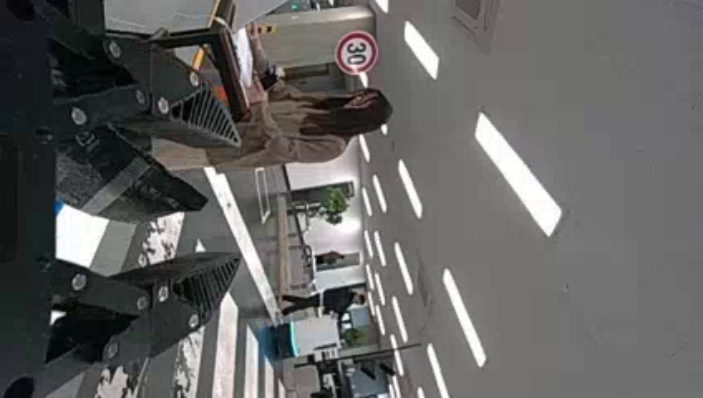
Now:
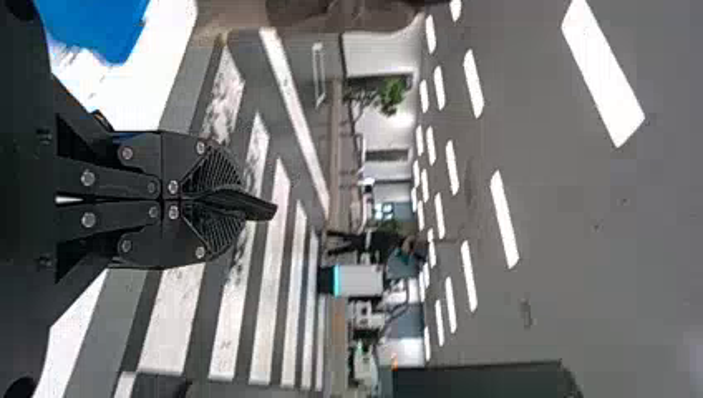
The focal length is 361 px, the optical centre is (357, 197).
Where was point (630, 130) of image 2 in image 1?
[554, 221]
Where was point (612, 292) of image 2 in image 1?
[584, 383]
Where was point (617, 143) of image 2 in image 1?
[548, 233]
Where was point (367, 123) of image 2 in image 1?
[315, 233]
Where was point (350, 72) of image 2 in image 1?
[293, 187]
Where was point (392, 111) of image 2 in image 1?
[338, 219]
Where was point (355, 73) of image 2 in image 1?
[299, 187]
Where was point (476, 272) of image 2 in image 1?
[447, 377]
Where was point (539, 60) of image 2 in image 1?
[463, 165]
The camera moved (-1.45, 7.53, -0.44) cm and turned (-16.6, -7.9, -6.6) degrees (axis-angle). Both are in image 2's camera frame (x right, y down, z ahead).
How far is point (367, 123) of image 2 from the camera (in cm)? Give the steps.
Match in image 1: (315, 233)
Lens distortion: small
Without the rotation = (315, 233) rotated by (16.6, 7.9, 6.6) degrees = (367, 125)
Shift in y = 125 - 123 = 2 px, too small to triangulate
Depth ~ 1049.5 cm
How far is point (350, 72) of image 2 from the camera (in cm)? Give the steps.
Match in image 1: (293, 187)
Lens distortion: small
Without the rotation = (293, 187) rotated by (16.6, 7.9, 6.6) degrees = (349, 75)
Shift in y = 75 - 72 = 3 px, too small to triangulate
Depth ~ 1035.5 cm
